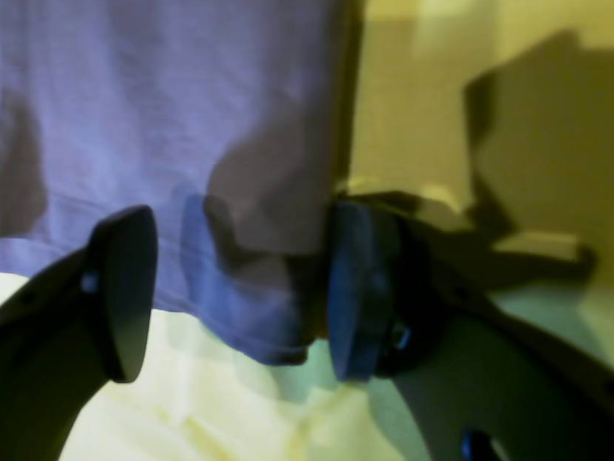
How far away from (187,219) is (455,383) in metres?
0.093

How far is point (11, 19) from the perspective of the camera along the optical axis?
133 mm

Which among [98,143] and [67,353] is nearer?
[67,353]

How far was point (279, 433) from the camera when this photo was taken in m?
0.155

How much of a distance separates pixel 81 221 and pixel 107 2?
8.3cm

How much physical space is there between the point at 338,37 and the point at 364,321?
0.226ft

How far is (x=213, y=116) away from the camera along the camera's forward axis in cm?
12.0

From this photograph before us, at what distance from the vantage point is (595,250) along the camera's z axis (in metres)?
0.102

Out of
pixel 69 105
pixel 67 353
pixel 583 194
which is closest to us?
pixel 67 353

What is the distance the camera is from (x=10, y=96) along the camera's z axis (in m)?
0.145

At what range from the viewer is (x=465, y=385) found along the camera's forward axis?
7.6 cm

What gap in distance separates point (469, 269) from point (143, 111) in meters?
0.109

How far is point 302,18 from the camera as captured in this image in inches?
4.06

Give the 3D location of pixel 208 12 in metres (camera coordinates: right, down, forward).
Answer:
(-0.028, -0.060, 0.110)

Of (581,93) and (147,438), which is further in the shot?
(147,438)

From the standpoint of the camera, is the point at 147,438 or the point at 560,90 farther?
the point at 147,438

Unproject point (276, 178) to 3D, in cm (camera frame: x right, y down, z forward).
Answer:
(-1.0, -1.5, 11.9)

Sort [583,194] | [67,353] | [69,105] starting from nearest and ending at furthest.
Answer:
[67,353] < [583,194] < [69,105]

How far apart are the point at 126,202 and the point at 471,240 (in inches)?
4.50

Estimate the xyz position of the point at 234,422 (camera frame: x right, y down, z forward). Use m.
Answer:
(-0.030, 0.079, 0.161)

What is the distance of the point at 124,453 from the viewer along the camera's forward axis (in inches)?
7.50

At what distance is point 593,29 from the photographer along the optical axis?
3.52 inches

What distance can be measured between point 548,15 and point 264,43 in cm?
6.3
